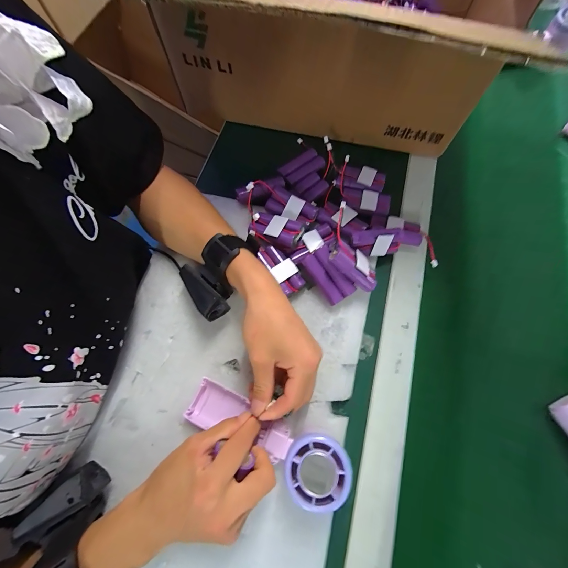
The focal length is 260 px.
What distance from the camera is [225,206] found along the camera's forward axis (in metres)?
0.360

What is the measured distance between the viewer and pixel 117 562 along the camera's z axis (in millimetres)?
208

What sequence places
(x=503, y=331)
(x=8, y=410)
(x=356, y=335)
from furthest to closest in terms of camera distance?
(x=503, y=331) > (x=356, y=335) > (x=8, y=410)

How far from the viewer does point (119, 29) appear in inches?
26.55

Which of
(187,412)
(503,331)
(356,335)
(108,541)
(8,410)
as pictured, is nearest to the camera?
(8,410)

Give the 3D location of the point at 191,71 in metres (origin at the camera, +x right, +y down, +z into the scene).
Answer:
(-0.127, -0.292, 0.363)

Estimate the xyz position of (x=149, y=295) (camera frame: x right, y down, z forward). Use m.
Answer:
(-0.163, 0.014, 0.321)

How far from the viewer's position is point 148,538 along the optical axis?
0.208 meters

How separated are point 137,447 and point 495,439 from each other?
46.4 cm

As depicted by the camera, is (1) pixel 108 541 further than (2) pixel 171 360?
No

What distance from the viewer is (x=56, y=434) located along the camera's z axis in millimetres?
206

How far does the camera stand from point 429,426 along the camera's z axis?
0.422 m

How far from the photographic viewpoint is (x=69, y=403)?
0.213 meters

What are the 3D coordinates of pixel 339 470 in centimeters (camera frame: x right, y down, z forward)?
(4.7, 15.6, 22.1)

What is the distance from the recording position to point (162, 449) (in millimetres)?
271

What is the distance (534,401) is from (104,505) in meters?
0.531

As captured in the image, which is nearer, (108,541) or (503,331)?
(108,541)

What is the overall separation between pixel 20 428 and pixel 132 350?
115 millimetres

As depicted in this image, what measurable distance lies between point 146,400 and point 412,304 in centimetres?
32.9

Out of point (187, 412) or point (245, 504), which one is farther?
point (187, 412)

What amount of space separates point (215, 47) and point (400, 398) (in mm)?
473

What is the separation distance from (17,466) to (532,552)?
0.505 metres

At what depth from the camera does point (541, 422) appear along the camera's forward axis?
0.354 m
